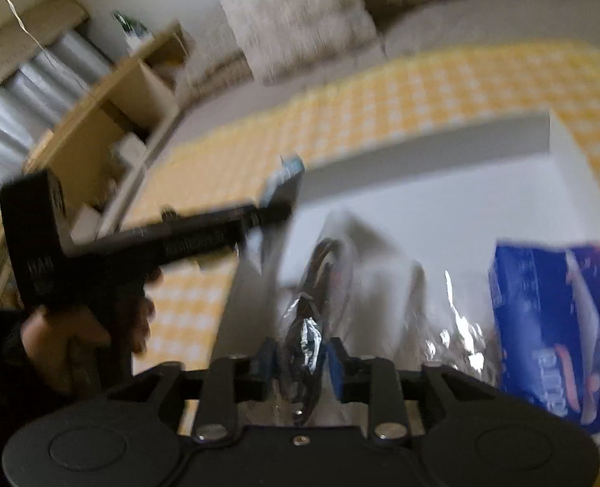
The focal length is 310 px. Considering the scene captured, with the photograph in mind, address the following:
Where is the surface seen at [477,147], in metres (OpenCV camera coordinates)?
(0.167, -0.095, 0.245)

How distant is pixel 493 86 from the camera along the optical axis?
0.301 metres

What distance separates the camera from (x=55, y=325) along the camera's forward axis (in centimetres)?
12.3

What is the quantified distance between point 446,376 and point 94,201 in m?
1.063

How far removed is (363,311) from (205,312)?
0.208 m

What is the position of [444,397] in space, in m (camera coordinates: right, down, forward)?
(0.036, 0.038, 0.063)

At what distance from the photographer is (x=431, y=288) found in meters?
0.223

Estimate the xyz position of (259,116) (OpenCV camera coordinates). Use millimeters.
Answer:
(-88, -276, 618)

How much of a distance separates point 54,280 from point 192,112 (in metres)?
0.959

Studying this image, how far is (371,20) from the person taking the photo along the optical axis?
1.745 ft

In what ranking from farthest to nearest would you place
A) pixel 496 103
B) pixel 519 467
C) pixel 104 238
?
pixel 496 103, pixel 104 238, pixel 519 467

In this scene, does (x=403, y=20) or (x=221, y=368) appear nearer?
(x=221, y=368)

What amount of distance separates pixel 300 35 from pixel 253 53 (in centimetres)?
16.1

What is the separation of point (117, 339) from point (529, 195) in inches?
12.88

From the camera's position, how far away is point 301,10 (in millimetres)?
530

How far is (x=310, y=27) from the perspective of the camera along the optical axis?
55.0 cm

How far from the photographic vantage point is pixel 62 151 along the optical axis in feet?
2.491

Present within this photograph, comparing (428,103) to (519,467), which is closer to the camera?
(519,467)

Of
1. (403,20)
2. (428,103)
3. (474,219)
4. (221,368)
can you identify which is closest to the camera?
(221,368)

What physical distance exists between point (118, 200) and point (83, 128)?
16.15 inches

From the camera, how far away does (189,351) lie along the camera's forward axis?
1.095 feet

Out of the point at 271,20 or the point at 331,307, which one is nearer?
the point at 331,307

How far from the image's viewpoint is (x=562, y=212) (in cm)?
18.4
